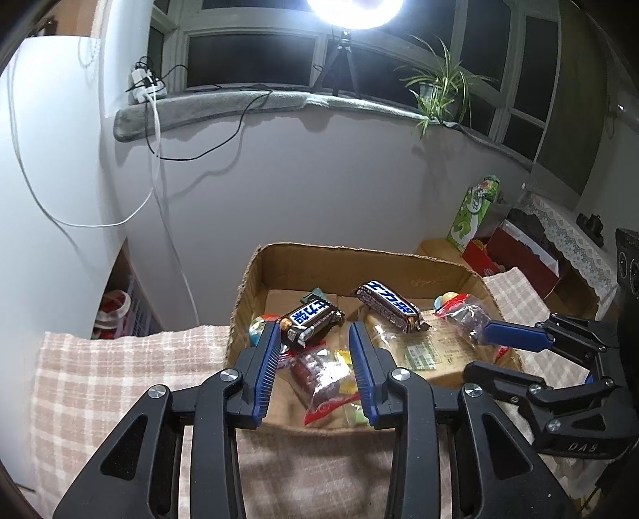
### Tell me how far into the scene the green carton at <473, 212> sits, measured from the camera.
75.9 centimeters

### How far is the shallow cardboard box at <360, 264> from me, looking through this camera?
26.2 centimeters

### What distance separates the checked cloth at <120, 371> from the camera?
16.9 centimeters

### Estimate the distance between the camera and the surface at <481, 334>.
17.8 centimeters

